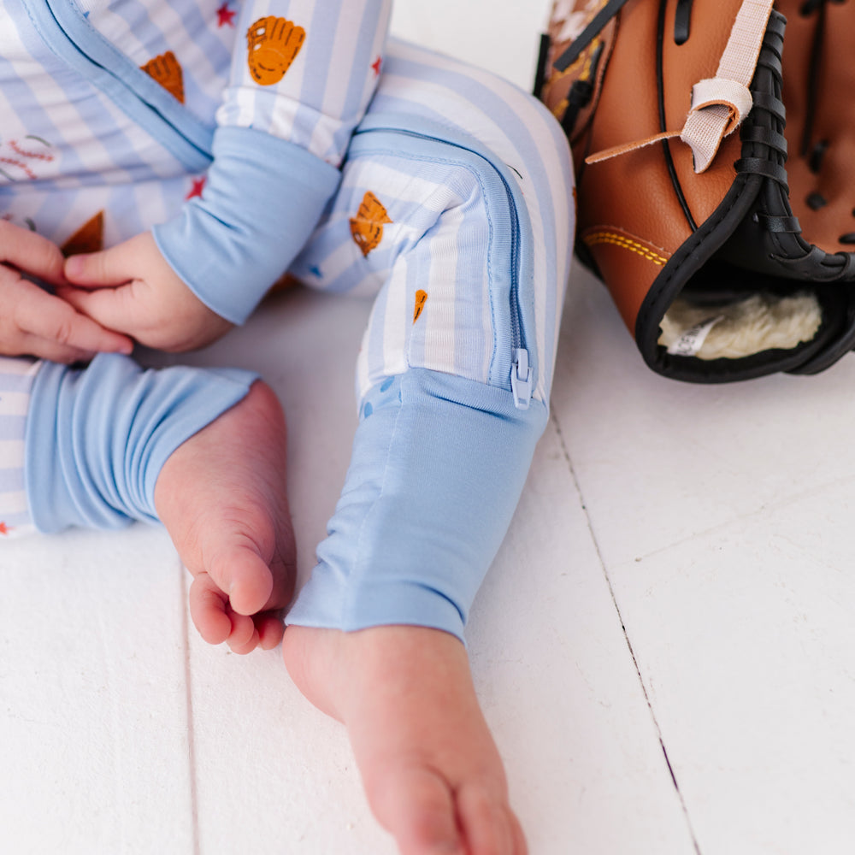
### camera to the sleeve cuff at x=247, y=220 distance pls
14.1 inches.

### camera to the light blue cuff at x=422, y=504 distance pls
12.0 inches.

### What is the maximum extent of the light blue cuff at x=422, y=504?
3.2 inches.

